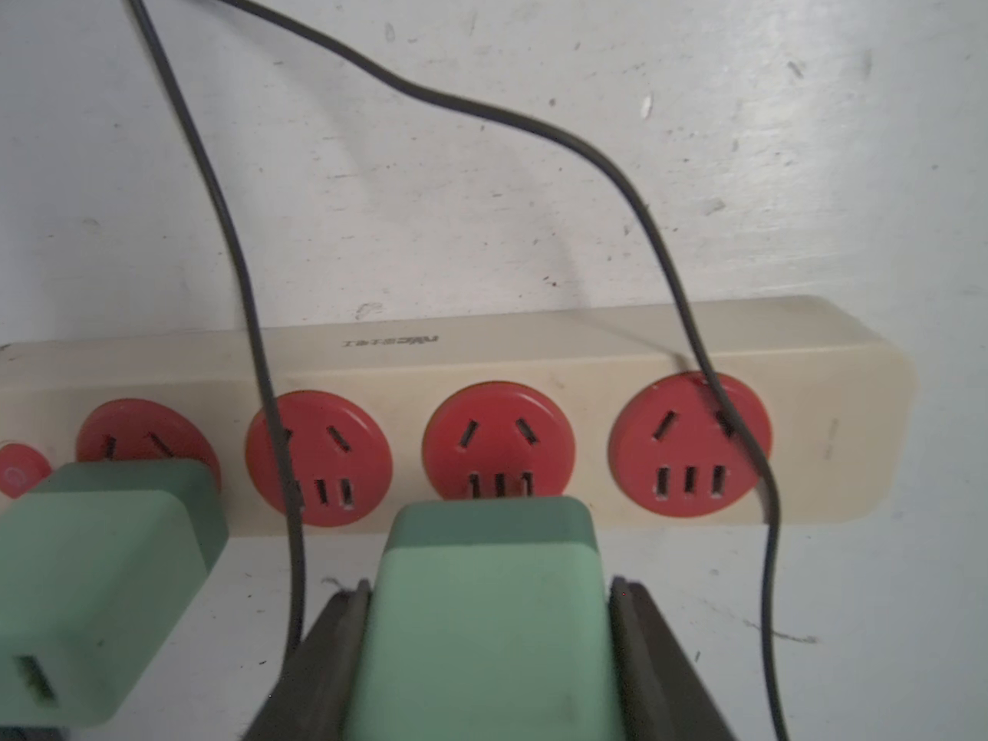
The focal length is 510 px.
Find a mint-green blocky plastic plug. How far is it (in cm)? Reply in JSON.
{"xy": [44, 617], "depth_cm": 8.5}
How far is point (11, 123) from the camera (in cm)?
13.4
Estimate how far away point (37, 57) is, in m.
0.128
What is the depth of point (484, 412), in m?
0.116
